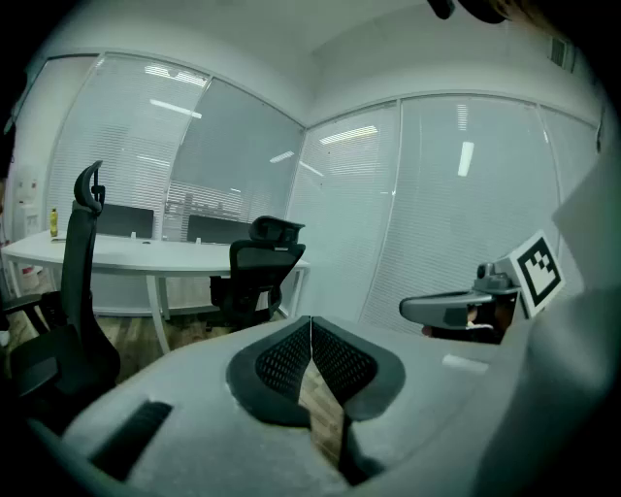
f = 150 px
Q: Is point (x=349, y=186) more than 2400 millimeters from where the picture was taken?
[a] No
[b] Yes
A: a
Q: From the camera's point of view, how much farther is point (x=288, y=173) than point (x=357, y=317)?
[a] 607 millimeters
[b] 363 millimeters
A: a
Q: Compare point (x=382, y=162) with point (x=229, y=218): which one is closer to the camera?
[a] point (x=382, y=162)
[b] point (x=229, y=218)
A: a
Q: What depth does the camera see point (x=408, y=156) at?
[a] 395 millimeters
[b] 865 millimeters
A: b
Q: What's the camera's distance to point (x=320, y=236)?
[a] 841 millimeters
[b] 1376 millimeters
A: b
